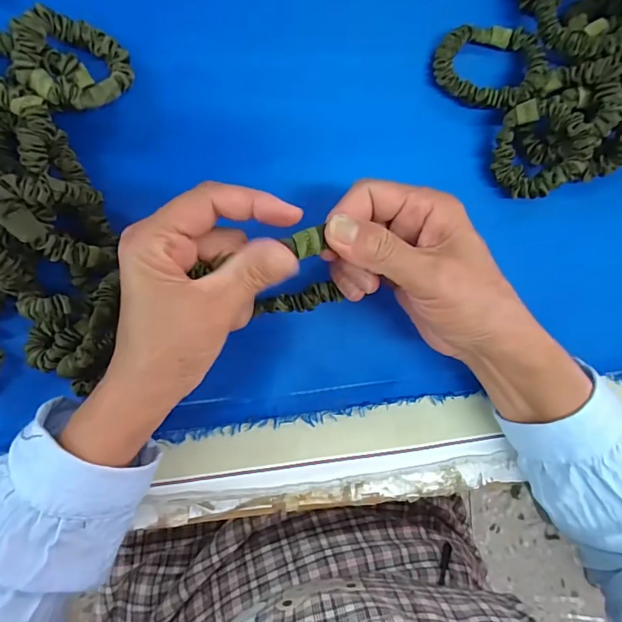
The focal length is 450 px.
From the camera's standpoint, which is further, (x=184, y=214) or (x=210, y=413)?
(x=210, y=413)

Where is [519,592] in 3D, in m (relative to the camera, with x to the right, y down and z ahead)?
(0.516, 0.697, 1.111)

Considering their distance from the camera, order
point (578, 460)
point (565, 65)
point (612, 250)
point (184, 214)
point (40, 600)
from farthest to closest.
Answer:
1. point (612, 250)
2. point (565, 65)
3. point (578, 460)
4. point (40, 600)
5. point (184, 214)

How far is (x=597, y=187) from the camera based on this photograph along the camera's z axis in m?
0.35

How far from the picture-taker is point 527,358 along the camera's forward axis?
24.7cm

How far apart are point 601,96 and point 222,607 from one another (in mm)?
451

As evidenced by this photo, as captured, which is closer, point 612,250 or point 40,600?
point 40,600

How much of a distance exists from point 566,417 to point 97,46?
36.1cm

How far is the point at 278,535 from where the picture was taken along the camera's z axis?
0.38 metres

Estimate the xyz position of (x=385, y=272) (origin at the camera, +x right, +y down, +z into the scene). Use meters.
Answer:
(0.039, -0.020, 0.236)

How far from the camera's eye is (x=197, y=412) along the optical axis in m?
0.30

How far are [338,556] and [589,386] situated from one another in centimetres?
22.5

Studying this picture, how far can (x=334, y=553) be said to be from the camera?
0.36 m

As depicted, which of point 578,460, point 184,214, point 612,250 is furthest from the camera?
point 612,250

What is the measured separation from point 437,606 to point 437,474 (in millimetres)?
87

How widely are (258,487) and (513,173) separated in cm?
28.4

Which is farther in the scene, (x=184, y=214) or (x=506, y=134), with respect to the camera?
(x=506, y=134)

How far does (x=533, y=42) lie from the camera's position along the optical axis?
0.31 metres

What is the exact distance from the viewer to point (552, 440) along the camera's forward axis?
27.6cm

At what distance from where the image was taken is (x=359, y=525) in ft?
1.26

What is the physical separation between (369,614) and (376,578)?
0.07 m

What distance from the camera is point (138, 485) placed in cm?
26.0

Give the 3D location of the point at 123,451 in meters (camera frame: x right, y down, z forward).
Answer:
(-0.100, 0.075, 0.239)
